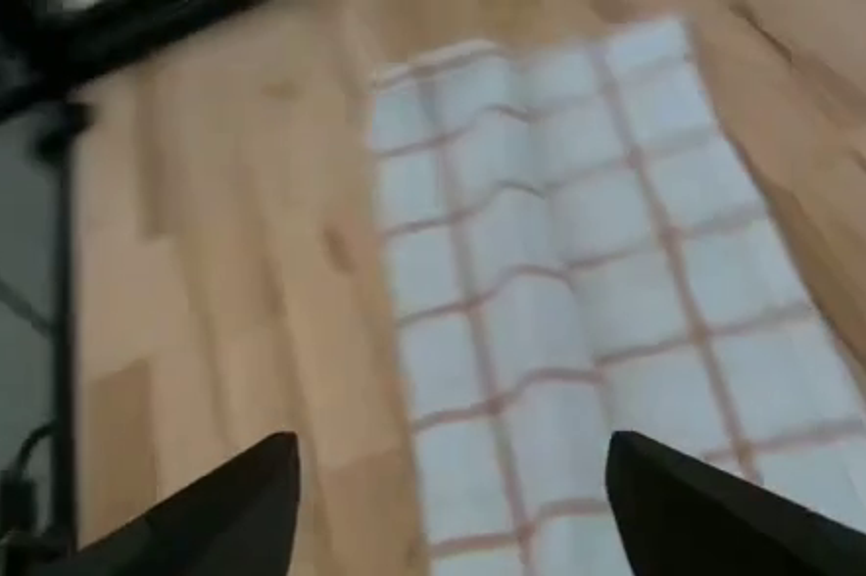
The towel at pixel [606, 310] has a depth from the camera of 320 mm.
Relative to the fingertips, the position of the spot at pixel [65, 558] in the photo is lower.
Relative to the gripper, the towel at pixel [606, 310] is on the right.
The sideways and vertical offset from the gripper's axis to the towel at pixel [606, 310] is 91 mm to the right and 36 mm down.
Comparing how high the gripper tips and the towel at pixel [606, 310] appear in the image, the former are lower.
